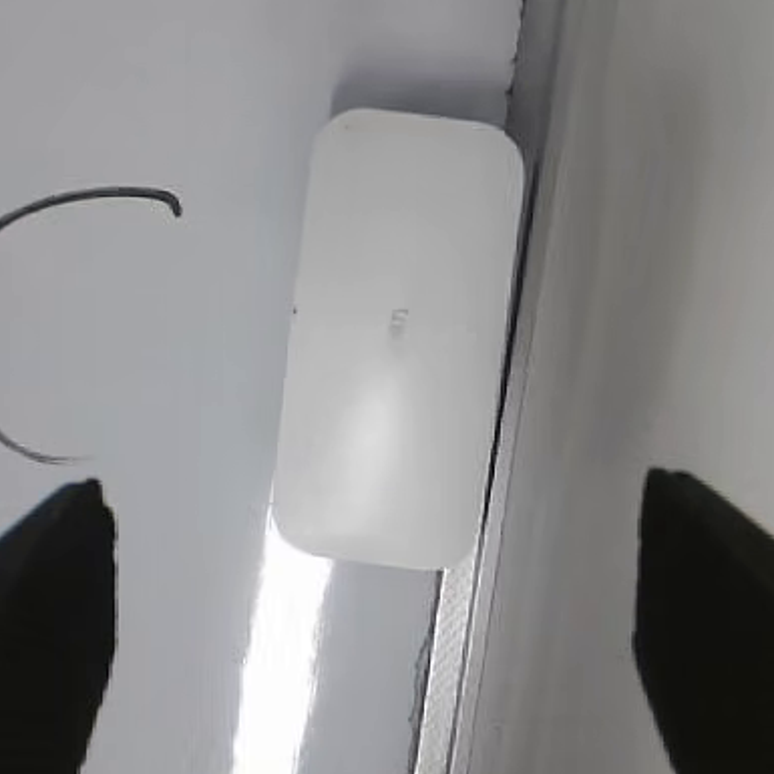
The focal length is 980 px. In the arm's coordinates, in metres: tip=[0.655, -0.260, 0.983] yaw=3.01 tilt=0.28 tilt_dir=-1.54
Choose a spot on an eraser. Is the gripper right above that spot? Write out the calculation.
Eraser: at (397, 340)
Going straight down, the gripper lands at: (387, 341)
Gap right in the image ~ 0.003 m
Gap up in the image ~ 0.000 m
Image right, in the arm's axes = (cos(yaw), sin(yaw)) = (cos(3.01), sin(3.01)) = (-0.991, 0.131)
Image up, in the arm's axes = (-sin(yaw), cos(yaw)) = (-0.131, -0.991)
Move = gap right * image right + gap up * image up = 0.003 * (-0.991, 0.131) + 0.000 * (-0.131, -0.991) = (-0.003, 0.000) m
New position = tip + move = (0.655, -0.260) + (-0.003, 0.000) = (0.652, -0.260) m
Length of the move = sqrt((-0.003)**2 + 0.000**2) = 0.003 m
Lined up (within 0.02 m)? 0.003 < 0.02, so yes
